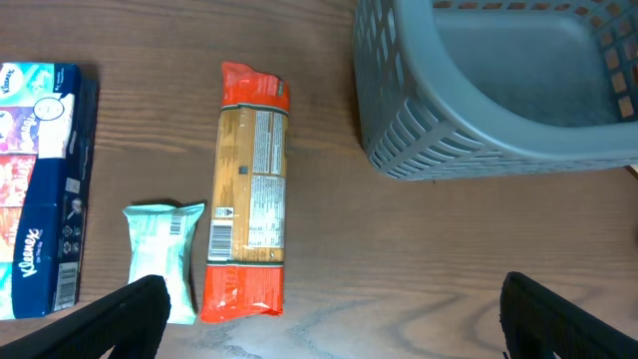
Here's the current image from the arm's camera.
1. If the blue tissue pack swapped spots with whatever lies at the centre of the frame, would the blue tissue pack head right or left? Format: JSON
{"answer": "right"}
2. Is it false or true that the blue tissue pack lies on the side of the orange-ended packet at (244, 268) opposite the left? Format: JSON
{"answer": "false"}
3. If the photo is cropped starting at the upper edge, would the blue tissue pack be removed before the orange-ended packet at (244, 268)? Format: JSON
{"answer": "yes"}
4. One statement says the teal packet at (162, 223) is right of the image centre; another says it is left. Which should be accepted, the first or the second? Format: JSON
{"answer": "the second"}
